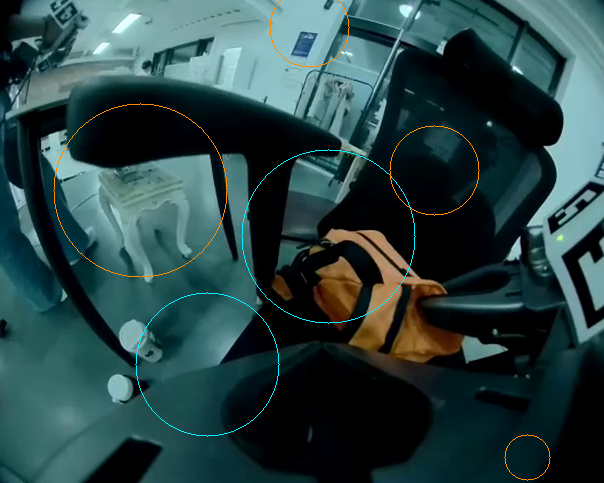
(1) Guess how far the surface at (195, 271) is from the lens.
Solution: 77 centimeters
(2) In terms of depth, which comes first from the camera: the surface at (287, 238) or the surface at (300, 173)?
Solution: The surface at (287, 238)
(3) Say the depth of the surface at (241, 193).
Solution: 157 centimeters
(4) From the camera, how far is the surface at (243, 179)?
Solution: 183 centimeters
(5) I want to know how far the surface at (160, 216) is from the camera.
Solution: 99 centimeters
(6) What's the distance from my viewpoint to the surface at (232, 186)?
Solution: 163 centimeters
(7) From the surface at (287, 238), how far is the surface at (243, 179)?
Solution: 161 centimeters
